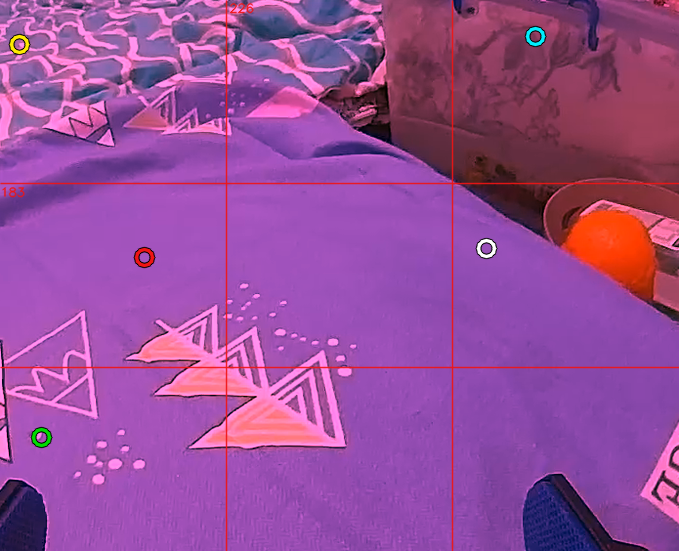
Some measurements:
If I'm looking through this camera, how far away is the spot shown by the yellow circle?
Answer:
Depth: 1.113 m.
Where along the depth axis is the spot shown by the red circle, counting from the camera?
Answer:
That's 0.439 m.
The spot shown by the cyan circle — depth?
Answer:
About 0.547 m.
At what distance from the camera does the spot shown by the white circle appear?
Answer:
The spot shown by the white circle sits about 0.433 m away.
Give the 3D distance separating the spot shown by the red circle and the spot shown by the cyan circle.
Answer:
Close to 0.428 m.
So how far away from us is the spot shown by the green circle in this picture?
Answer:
I'd estimate 0.298 m.
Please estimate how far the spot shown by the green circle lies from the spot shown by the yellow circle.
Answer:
That's roughly 1.144 m.
